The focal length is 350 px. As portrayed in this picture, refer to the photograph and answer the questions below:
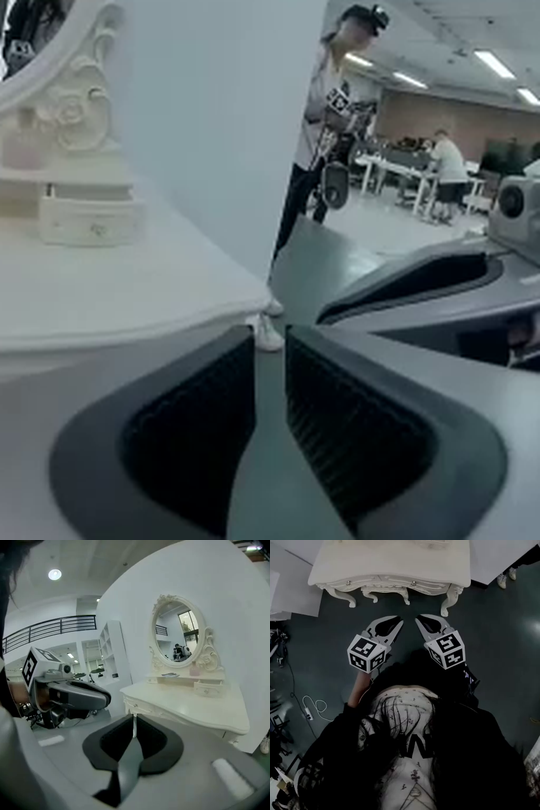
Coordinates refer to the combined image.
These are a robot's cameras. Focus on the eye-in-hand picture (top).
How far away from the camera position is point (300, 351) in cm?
10.5

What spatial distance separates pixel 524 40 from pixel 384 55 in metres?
1.926

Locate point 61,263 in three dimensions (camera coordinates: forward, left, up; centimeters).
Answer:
(48.1, 29.8, -0.4)

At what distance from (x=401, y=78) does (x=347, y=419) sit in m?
5.521

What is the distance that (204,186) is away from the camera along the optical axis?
88.4 centimetres

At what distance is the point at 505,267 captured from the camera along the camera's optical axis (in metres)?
0.150

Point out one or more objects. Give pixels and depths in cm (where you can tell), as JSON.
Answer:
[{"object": "small drawer box", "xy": [91, 222], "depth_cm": 52.0}, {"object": "person", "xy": [314, 113]}, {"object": "pinkish bottle", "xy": [28, 145], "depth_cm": 50.3}]

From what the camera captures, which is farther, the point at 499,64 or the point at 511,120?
the point at 511,120

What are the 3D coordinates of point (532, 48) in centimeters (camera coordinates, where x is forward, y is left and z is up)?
(298.6, -316.5, 238.5)

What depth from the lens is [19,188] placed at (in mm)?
509

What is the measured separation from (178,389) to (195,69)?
79.9 cm

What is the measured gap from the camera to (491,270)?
15.2cm

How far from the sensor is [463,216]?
536.5 cm

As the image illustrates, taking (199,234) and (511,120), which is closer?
(199,234)

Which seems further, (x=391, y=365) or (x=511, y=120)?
(x=511, y=120)

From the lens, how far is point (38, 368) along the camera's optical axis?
1.255ft

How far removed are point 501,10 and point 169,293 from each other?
3955 mm

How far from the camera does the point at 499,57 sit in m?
3.443
